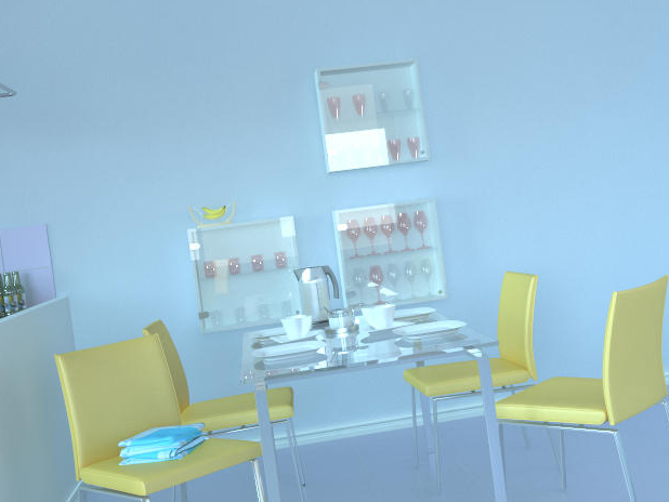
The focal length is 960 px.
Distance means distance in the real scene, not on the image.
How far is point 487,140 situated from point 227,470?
186 cm

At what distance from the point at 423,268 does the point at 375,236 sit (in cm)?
26

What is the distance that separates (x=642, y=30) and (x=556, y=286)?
1.28 meters

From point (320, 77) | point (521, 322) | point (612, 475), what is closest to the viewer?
point (612, 475)

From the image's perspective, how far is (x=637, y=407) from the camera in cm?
268

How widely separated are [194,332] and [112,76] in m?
1.17

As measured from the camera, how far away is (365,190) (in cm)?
434

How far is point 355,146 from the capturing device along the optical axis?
4.17m

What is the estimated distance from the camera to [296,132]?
4.31 meters

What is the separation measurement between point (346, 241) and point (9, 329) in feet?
4.95

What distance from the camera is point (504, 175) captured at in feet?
14.4

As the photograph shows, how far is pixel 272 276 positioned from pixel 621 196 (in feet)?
5.54

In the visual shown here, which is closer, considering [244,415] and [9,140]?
[244,415]

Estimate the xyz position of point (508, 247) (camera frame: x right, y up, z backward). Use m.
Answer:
(0.81, 0.02, -4.41)

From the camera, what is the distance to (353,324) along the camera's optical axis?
3.44 meters

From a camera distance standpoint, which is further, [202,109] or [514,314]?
[202,109]

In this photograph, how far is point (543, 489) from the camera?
320 centimetres

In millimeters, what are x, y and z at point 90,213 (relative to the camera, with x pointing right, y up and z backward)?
(-1054, 163, -4243)

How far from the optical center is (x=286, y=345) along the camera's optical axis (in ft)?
10.2

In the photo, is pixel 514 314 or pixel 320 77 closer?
pixel 514 314

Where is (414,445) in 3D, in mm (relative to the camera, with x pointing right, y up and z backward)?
(307, -748, -3700)

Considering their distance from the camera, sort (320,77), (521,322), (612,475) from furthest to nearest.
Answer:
1. (320,77)
2. (521,322)
3. (612,475)

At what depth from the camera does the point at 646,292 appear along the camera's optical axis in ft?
8.74
